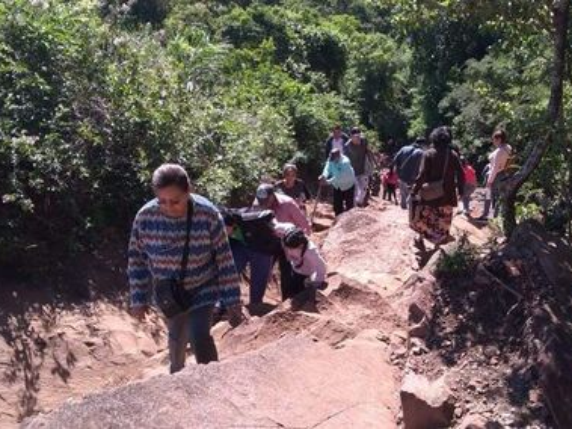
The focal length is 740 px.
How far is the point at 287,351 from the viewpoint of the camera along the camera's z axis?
4636 millimetres

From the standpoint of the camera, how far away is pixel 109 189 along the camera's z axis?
8.78 meters

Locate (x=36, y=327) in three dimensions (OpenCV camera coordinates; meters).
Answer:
(-2.34, 1.06, 7.24)

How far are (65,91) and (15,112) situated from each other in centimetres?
71

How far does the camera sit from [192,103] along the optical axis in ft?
34.8

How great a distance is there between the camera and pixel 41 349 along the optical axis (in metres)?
7.02

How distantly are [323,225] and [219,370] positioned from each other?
302 inches

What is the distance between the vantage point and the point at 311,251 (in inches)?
258

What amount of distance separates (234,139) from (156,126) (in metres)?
2.11

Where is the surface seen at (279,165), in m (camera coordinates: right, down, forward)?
(-0.11, -0.96, 14.59)

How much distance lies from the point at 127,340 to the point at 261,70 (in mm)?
12563

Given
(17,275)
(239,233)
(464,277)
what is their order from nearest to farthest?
(464,277)
(239,233)
(17,275)

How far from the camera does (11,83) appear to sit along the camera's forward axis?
8.51 meters

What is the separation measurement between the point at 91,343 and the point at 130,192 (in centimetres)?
222

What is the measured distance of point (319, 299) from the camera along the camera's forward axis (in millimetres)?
5826

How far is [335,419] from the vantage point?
4034mm

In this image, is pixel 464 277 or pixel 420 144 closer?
pixel 464 277

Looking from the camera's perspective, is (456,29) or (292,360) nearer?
(292,360)

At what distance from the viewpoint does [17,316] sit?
725 centimetres

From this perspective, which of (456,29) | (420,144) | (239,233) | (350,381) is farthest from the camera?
(456,29)

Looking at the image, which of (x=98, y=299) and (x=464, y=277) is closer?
(x=464, y=277)

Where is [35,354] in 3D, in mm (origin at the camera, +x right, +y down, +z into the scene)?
(-2267, 1269, 6960)

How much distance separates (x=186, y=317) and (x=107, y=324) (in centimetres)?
328
